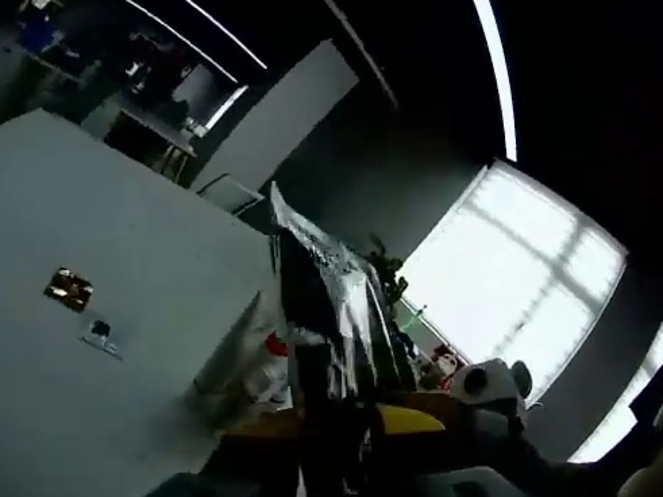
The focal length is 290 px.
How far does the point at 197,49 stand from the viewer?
338.6 cm

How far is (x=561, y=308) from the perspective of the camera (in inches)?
71.54

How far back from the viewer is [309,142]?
13.105 ft

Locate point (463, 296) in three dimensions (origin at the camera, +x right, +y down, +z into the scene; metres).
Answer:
(1.196, 0.408, 2.347)

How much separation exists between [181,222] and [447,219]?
2.485m

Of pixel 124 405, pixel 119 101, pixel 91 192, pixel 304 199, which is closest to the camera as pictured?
pixel 124 405

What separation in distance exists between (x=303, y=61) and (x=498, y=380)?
3210mm

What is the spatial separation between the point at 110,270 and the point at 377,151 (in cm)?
340.0

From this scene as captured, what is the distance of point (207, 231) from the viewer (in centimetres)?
86.8

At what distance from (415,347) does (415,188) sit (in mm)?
1901

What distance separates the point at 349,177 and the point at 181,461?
134.60 inches

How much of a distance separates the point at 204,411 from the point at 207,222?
0.777 m

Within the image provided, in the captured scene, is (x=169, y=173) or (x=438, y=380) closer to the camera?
(x=438, y=380)

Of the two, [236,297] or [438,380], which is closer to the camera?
[236,297]

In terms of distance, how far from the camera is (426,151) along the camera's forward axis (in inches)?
120.67

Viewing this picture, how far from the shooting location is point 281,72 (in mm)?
2655

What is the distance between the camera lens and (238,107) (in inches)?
111.04

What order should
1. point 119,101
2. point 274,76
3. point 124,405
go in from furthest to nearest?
1. point 274,76
2. point 119,101
3. point 124,405

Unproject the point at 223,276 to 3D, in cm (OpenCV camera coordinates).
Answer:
(-27.2, 6.6, 68.0)

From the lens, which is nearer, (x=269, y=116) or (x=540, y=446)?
(x=540, y=446)

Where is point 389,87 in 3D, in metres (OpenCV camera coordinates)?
(0.700, -1.966, 3.006)

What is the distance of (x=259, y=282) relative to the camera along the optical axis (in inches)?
32.89

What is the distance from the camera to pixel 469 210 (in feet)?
8.632
